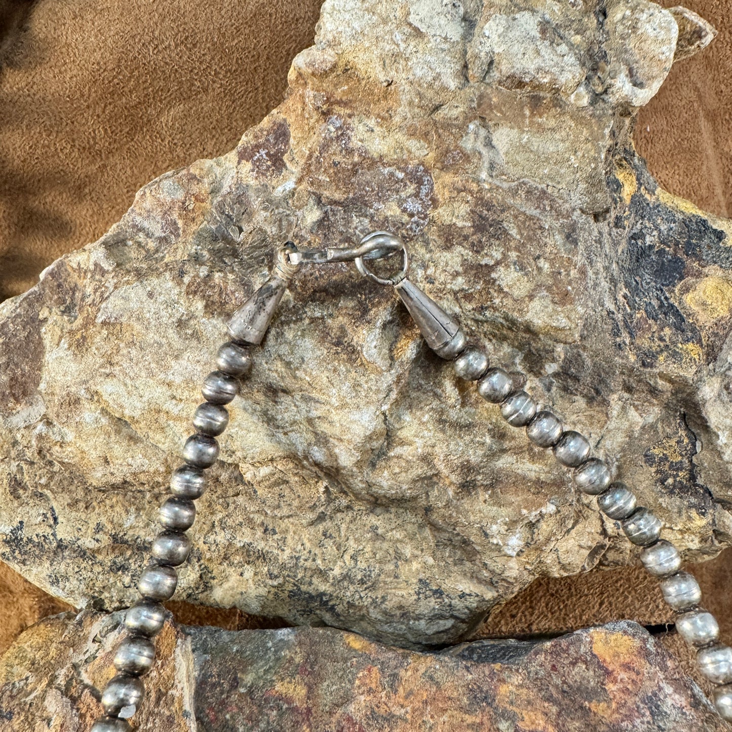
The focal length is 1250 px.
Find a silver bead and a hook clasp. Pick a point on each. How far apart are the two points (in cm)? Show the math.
Silver bead: at (697, 627), depth ≈ 25.8 cm
Hook clasp: at (361, 255), depth ≈ 24.5 cm
Difference across the image ≈ 10.3 cm
Depth difference = 25.8 - 24.5 = 1.3 cm
Distance = √(difference across the image² + depth difference²) = √(10.3² + 1.3²) = 10.4 cm
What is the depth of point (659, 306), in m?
0.268
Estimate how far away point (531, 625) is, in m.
0.324
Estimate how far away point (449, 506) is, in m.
0.269
